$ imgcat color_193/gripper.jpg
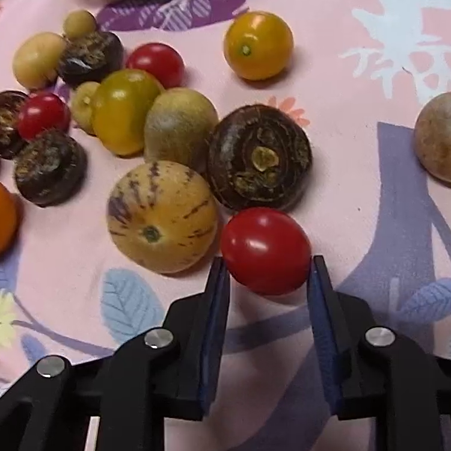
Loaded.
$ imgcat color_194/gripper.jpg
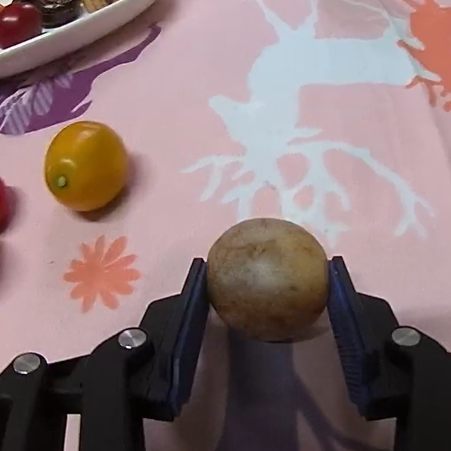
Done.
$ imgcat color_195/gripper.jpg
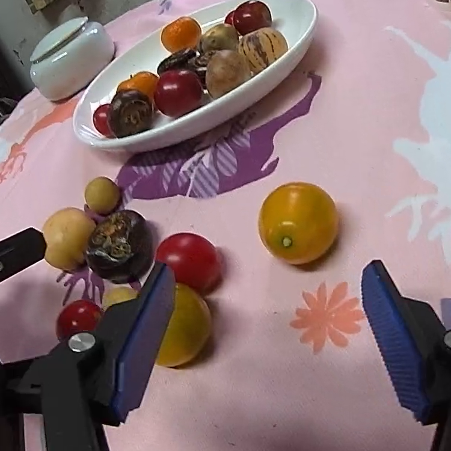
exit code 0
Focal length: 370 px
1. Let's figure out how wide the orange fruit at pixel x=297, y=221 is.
3.7 cm, roughly.
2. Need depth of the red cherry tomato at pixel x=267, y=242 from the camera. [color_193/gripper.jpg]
11.0 cm from the camera.
